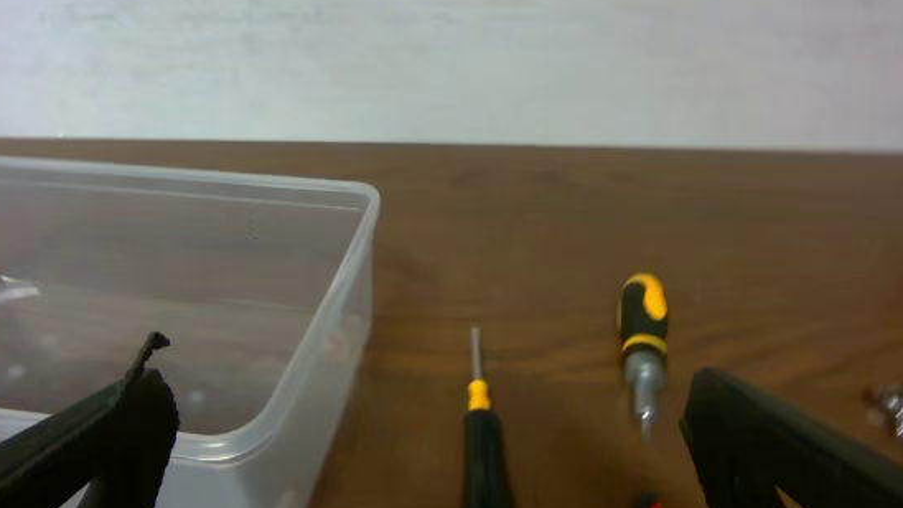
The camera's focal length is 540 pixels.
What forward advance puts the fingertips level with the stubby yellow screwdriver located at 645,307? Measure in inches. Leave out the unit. 8.2
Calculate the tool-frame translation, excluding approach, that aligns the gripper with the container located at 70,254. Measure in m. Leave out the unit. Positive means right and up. -0.245, -0.103
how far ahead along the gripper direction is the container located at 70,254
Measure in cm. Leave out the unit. 24.6
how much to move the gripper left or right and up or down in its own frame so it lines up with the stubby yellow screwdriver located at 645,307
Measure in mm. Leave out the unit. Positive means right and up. 135, -118
